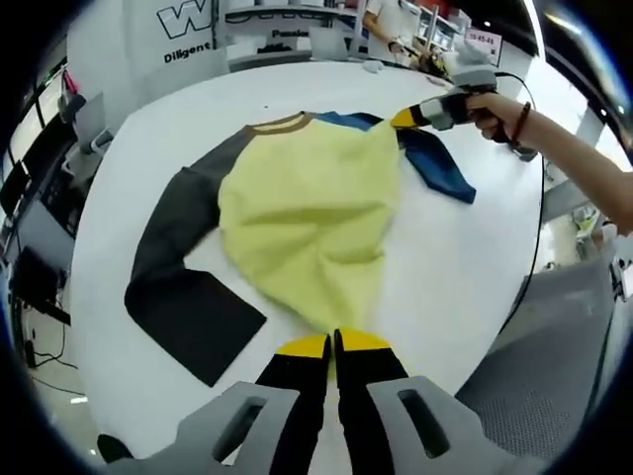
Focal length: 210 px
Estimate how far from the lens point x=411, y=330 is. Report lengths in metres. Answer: ~0.174 m
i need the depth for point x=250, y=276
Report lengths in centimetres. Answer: ~18.9 cm
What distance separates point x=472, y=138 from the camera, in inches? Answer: ~18.1 in
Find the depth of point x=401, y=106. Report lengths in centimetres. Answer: ~49.0 cm
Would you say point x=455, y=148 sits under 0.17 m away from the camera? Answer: no
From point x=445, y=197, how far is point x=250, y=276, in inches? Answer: ~11.5 in
